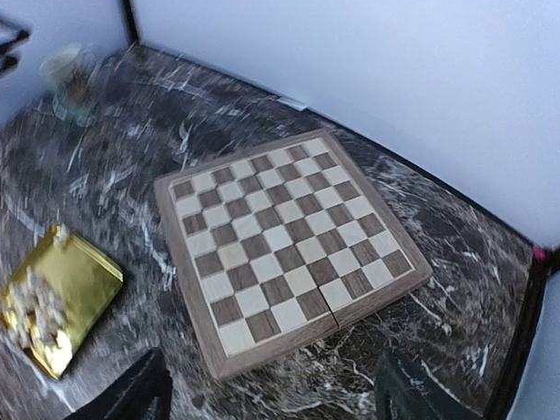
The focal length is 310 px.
(1) What's the z-distance of the point at (x=466, y=394) from the camera in mm? Return JSON.
Solution: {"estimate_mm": 285}
(2) Verify: the point at (x=352, y=32) has smaller depth from the camera than the point at (x=170, y=67). Return JSON.
Solution: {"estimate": true}
(3) Could you estimate how far the point at (x=346, y=65) is from the camera in mm? Return JSON.
Solution: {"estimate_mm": 482}
(4) Answer this for the image: the point at (x=154, y=326) closer to the camera than the point at (x=63, y=118)? Return JSON.
Solution: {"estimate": true}
